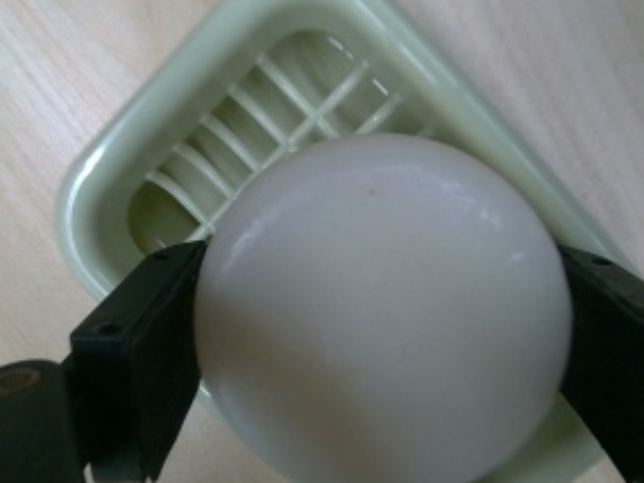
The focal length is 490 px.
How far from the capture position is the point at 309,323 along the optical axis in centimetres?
7.4

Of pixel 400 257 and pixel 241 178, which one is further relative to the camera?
pixel 241 178

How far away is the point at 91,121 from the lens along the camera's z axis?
12.8 cm

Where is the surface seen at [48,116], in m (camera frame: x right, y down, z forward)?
(-0.072, -0.033, 0.129)

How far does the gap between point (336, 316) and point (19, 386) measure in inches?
1.69

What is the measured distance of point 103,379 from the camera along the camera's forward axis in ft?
0.219

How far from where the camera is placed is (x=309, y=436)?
7.6cm

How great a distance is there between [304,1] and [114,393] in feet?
0.242

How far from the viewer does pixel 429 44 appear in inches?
3.58

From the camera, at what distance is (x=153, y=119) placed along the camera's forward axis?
96mm

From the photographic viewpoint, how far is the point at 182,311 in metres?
0.083

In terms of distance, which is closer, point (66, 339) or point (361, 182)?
point (361, 182)

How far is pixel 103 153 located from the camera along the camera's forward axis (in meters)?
0.097

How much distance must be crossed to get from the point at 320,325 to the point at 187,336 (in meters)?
0.026

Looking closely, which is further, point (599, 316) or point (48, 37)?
point (48, 37)

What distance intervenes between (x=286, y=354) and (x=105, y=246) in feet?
0.164

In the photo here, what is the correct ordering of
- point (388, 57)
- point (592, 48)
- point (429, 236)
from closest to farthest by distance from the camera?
1. point (429, 236)
2. point (388, 57)
3. point (592, 48)

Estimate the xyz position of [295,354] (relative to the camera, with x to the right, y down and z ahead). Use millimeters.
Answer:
(-4, 17, 74)

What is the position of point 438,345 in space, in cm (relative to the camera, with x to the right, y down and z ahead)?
(1.7, 1.6, 7.4)

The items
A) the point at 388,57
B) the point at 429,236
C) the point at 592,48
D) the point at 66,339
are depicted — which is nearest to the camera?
the point at 429,236

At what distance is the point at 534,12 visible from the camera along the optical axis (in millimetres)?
117

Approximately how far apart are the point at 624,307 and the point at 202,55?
8.4 cm

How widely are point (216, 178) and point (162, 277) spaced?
0.049 meters
